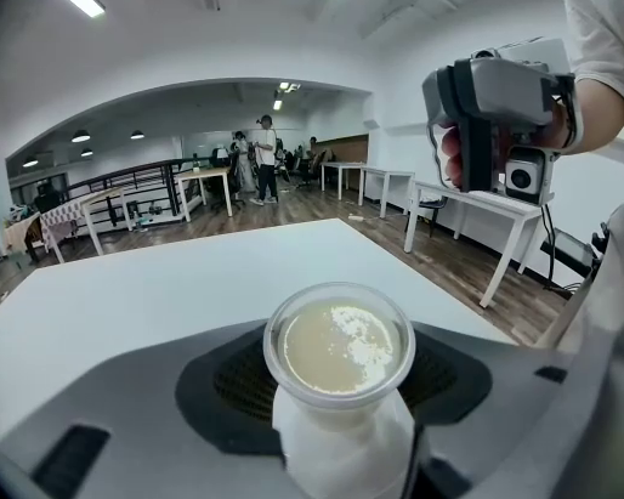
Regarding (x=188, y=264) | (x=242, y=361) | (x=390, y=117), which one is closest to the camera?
(x=242, y=361)

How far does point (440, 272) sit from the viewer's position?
1381 millimetres

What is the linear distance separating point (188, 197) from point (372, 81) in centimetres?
398.8

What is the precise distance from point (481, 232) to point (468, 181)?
243.2cm

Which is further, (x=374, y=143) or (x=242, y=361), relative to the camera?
(x=374, y=143)

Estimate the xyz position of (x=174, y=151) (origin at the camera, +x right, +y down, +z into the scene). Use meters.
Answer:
(-3.817, -2.548, 4.054)

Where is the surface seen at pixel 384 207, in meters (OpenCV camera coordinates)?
(1.098, -0.649, 2.605)

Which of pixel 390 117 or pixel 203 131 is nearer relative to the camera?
pixel 390 117

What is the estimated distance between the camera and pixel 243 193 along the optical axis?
4.04 meters

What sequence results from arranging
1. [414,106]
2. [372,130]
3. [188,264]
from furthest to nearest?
[372,130]
[414,106]
[188,264]

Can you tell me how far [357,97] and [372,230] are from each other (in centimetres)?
287.3

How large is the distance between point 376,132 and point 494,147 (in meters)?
3.49

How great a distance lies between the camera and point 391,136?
2.56 m

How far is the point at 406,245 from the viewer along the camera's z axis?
1.72 m

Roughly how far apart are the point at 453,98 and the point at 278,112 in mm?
6350

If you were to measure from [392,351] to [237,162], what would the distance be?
12.756 feet

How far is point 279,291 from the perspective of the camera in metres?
0.24

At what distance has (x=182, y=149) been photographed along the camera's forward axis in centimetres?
426.2

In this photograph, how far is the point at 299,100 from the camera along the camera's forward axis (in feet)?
15.84

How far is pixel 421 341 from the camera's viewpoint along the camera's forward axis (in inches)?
2.40

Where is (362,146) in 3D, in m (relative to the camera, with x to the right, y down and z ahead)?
(1.000, -2.132, 3.332)

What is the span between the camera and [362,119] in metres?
2.84

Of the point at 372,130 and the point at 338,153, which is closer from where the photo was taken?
the point at 372,130
